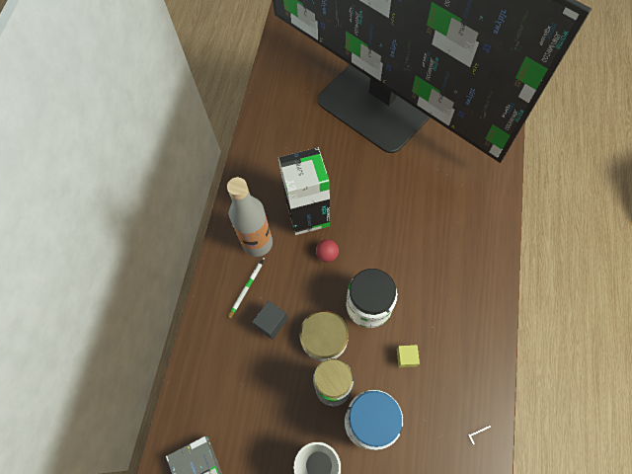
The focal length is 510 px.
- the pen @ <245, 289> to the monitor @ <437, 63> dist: 21 inches.
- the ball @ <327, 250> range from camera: 37 inches.
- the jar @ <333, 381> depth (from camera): 30 inches.
